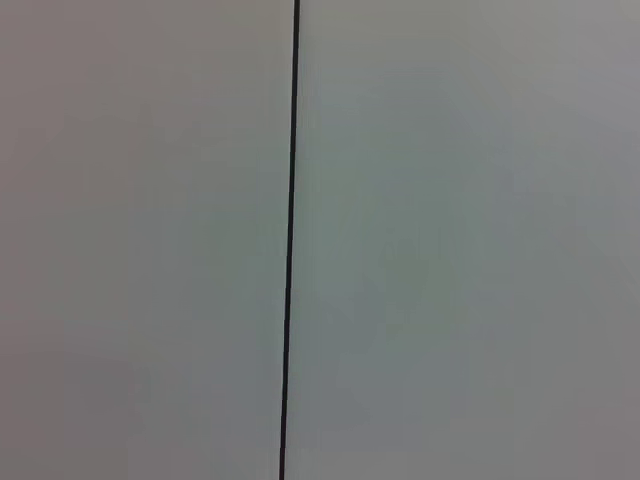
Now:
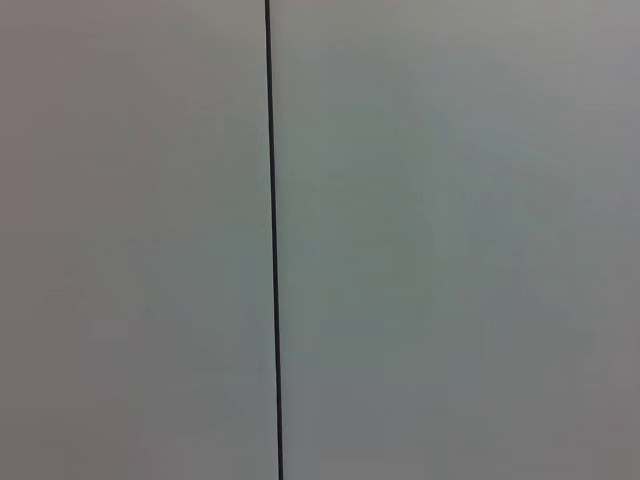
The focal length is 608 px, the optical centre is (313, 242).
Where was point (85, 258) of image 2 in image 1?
[80, 228]
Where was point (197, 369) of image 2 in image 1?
[199, 354]
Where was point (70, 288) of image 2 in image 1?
[63, 260]
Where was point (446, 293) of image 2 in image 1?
[481, 285]
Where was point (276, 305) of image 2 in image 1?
[288, 288]
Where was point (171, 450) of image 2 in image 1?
[168, 438]
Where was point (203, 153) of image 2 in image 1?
[214, 113]
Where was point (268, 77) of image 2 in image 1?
[293, 24]
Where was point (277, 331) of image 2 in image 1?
[288, 316]
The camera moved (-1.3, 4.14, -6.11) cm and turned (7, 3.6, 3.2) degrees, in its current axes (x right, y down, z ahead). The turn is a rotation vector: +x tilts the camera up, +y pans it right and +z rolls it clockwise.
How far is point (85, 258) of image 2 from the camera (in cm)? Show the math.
Match in image 1: (80, 228)
Lens distortion: small
With the camera's turn undone = (80, 228) rotated by (-7, -3.6, -3.2) degrees = (35, 318)
Shift in y = 318 - 258 = 60 px
Pixels from centre = 318 - 242 = 76 px
Depth = (focal length × move down - pixels from centre × move ahead) / shift = (608 × 4.14 - 76 × (-6.11)) / 60 = (2517.12 - (-464.36)) / 60 = 2981.48 / 60 = 49.7 cm
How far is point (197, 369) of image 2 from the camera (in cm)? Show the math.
Match in image 1: (199, 354)
Lens distortion: small
With the camera's turn undone = (199, 354) rotated by (-7, -3.6, -3.2) degrees = (164, 443)
Shift in y = 443 - 369 = 74 px
Pixels from centre = 443 - 242 = 201 px
Depth = (focal length × move down - pixels from centre × move ahead) / shift = (608 × 4.14 - 201 × (-6.11)) / 74 = (2517.12 - (-1228.11)) / 74 = 3745.23 / 74 = 50.6 cm
